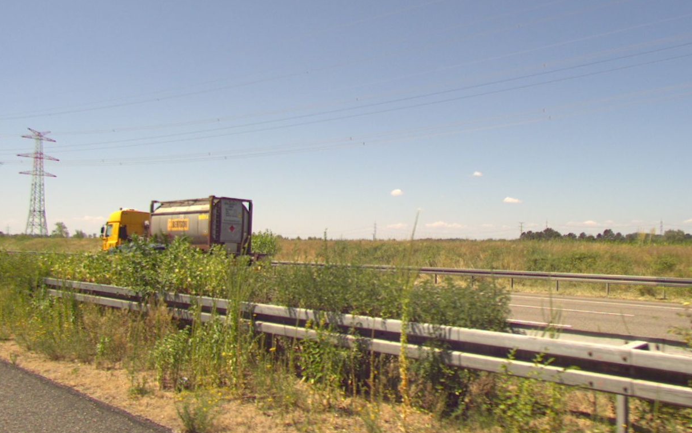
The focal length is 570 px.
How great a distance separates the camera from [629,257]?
24.5 meters

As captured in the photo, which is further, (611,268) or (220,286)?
(611,268)

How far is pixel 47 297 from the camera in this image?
32.3 ft

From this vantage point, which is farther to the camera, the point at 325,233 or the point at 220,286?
the point at 220,286

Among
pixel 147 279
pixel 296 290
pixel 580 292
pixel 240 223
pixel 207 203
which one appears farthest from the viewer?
pixel 207 203

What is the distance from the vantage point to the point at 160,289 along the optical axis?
7537mm

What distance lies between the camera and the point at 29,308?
1013 cm

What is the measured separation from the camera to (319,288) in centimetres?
581

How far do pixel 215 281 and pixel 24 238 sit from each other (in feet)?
281

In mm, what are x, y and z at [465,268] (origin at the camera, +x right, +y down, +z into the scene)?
(6152, 2623, 29141)

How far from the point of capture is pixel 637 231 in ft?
83.1

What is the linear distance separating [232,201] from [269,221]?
6.81ft

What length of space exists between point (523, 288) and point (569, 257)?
2.74 m

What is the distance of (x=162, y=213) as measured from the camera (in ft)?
116

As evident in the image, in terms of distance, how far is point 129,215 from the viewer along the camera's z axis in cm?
3476

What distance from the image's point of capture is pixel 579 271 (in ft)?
81.8

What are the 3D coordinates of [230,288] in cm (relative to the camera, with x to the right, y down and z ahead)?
(-140, 85, 697)

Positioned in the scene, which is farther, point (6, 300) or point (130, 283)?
point (6, 300)

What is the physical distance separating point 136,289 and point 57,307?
3.34 metres

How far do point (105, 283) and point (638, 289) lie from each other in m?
20.1

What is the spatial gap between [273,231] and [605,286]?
51.3 feet

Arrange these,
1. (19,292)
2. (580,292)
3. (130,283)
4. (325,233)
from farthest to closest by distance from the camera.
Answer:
(580,292), (19,292), (130,283), (325,233)

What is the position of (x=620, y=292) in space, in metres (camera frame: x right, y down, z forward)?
(10.96, 2.95, 22.23)
